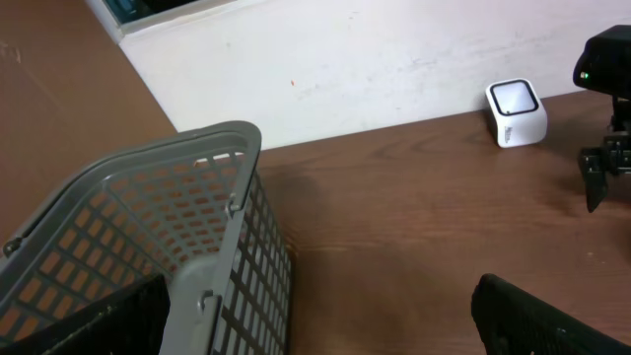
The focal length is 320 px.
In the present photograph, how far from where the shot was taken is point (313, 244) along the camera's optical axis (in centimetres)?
60.1

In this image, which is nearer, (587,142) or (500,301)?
(500,301)

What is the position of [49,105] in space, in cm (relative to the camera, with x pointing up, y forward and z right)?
(12.2, 52.9, -44.7)

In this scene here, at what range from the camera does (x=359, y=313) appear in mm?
484

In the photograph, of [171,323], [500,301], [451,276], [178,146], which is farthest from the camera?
[171,323]

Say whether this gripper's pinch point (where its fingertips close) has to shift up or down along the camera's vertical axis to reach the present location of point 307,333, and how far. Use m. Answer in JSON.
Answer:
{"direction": "down", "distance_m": 0.202}

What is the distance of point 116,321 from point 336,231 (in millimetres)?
543

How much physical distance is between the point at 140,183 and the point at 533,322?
52.6 cm

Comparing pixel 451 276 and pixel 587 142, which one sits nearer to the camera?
pixel 451 276

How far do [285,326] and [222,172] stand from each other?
0.245 meters

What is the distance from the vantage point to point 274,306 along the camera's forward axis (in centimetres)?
41.2

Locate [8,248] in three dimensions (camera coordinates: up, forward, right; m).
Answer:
(-0.077, 0.346, -0.337)

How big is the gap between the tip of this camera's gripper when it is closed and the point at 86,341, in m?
0.056

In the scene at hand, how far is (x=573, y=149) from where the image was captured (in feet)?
1.947

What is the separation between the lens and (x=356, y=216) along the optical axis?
620 millimetres

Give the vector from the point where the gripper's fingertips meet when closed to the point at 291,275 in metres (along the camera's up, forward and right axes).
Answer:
(-0.134, 0.456, -0.044)

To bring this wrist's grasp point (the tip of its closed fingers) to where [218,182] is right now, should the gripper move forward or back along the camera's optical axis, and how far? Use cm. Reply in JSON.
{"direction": "forward", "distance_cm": 38.4}

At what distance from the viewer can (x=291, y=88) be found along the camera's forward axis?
74.6 centimetres

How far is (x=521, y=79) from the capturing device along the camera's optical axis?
0.644 meters

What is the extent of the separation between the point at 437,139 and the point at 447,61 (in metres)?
0.167

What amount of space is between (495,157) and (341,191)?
1.031 feet

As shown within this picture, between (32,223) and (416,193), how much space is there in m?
0.584

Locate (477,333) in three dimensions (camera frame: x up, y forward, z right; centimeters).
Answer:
(-20.7, 42.1, 21.3)

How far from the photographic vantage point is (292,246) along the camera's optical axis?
24.01 inches

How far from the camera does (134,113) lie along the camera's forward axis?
0.701 metres

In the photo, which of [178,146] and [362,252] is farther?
[362,252]

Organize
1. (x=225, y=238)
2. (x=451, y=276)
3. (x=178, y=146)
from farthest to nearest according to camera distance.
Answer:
(x=451, y=276)
(x=178, y=146)
(x=225, y=238)
